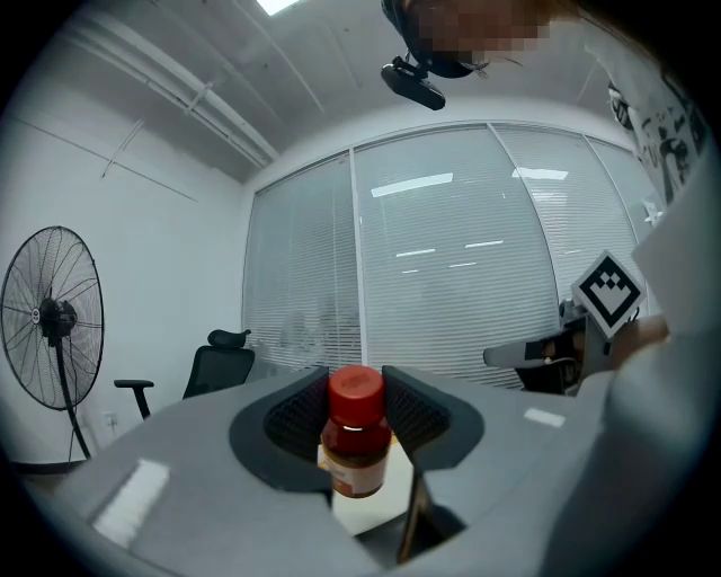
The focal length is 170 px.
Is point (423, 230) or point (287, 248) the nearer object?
point (423, 230)

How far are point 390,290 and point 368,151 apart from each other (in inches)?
43.12

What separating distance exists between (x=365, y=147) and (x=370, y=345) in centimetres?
146.4

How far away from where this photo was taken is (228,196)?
139.1 cm

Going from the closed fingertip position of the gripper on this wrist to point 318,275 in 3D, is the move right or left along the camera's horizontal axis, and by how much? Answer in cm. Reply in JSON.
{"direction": "left", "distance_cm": 26.3}

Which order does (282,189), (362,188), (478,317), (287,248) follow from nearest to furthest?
(478,317), (362,188), (287,248), (282,189)

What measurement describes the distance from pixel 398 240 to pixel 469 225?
0.418 meters

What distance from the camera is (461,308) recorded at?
789 millimetres

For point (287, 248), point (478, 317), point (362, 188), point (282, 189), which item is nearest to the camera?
point (478, 317)

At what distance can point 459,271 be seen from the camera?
2.682 ft

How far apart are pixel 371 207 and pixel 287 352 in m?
1.132

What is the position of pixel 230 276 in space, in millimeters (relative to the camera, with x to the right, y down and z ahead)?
(-1146, -93, 1332)

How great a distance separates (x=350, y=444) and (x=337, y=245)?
1.076 m

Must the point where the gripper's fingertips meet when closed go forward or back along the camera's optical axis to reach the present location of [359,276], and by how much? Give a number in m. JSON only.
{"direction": "forward", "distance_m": 0.858}

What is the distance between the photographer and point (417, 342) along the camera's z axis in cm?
84.1

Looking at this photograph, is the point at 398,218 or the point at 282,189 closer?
the point at 398,218

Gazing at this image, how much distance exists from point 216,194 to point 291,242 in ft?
3.498

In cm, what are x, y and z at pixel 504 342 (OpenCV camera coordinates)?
(74.8, 28.1, 68.3)

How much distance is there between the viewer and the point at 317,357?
3.355 ft

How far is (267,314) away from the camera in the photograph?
1.206m

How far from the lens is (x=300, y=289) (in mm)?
1133

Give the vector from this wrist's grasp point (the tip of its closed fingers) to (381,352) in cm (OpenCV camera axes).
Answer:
(12.6, 30.7, 78.6)

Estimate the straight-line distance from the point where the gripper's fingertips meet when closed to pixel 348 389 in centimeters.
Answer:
2.6

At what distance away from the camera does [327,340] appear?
3.331 ft

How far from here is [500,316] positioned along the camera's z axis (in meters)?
0.711

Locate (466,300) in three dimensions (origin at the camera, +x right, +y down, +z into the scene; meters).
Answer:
(0.566, 0.069, 0.785)

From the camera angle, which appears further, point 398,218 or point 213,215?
point 213,215
